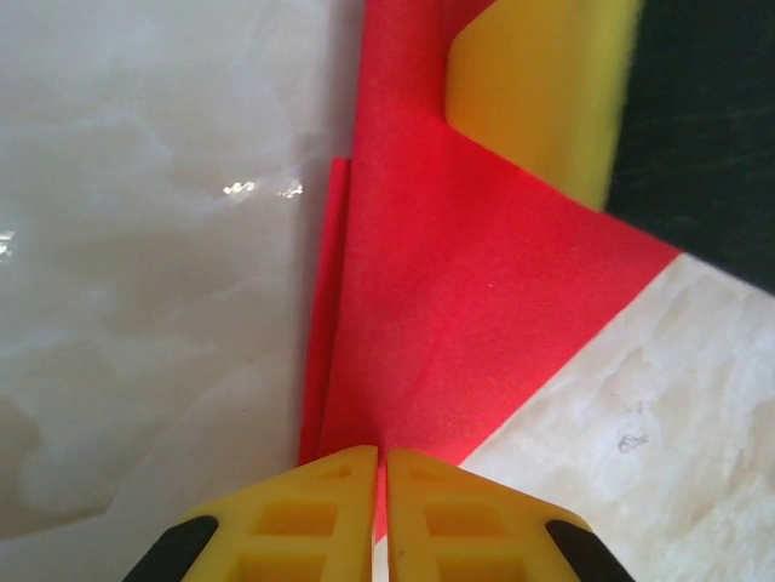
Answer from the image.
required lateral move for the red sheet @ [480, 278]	right
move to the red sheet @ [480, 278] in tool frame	21 mm right, 30 mm up, 24 mm forward
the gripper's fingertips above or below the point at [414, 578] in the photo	above
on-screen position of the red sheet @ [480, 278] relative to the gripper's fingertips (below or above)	above
